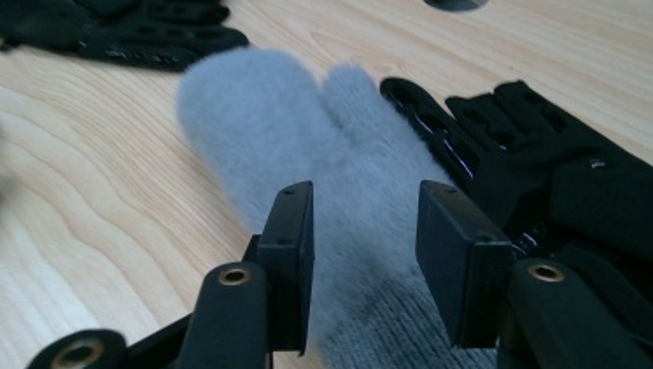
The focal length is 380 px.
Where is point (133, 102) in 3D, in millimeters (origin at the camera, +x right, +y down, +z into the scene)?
(-121, -52, 242)

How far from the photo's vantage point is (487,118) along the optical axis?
192 mm

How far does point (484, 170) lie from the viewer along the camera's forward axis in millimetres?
174

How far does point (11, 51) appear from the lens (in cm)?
28.2

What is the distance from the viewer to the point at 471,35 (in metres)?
0.26

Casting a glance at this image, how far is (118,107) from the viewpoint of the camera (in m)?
0.24

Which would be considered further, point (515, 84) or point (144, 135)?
point (144, 135)

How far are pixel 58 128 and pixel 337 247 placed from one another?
19.6 centimetres

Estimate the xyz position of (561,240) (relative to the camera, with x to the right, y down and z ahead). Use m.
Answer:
(0.104, 0.025, 0.166)

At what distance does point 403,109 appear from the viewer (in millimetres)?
201

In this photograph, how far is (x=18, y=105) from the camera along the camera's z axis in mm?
248

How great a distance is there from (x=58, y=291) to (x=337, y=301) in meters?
0.13

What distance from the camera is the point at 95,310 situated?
17.0cm

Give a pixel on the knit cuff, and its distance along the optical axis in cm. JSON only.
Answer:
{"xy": [375, 343], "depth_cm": 12.2}

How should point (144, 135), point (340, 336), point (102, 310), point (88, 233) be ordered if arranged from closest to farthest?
point (340, 336) → point (102, 310) → point (88, 233) → point (144, 135)

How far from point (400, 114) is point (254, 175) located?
0.08 meters

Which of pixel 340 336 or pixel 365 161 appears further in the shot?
pixel 365 161

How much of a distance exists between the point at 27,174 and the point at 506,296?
250 millimetres
